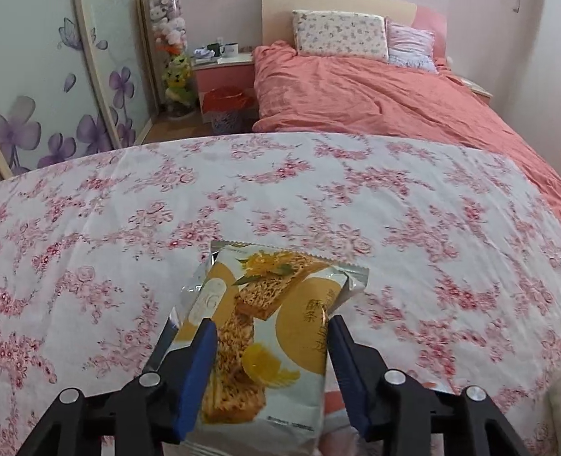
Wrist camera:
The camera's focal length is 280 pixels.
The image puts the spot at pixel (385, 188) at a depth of 25.0 centimetres.
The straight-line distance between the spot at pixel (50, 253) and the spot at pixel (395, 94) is 145.7 centimetres.
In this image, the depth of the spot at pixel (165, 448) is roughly 10.4 centimetres.
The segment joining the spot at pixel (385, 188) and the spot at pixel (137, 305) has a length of 22.6 centimetres.
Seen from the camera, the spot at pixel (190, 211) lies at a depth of 22.3 centimetres.
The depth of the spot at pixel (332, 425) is 9.5 centimetres.
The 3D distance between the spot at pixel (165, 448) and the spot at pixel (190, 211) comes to 17.3 centimetres.
